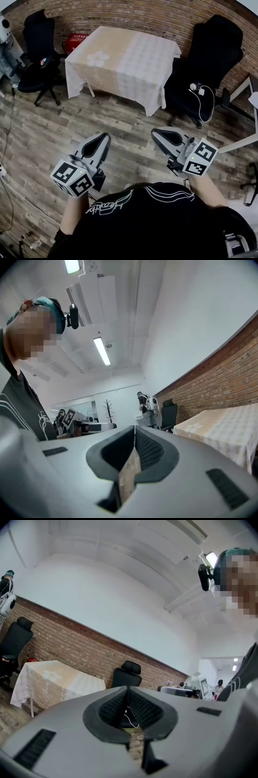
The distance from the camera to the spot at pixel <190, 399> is 129 centimetres.
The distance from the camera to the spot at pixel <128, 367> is 369 centimetres.
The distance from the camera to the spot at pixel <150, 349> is 225 centimetres.
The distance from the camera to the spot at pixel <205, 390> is 90 centimetres.
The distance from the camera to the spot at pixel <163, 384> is 208 centimetres.
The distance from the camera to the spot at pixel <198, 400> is 107 centimetres.
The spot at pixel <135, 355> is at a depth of 306 centimetres.
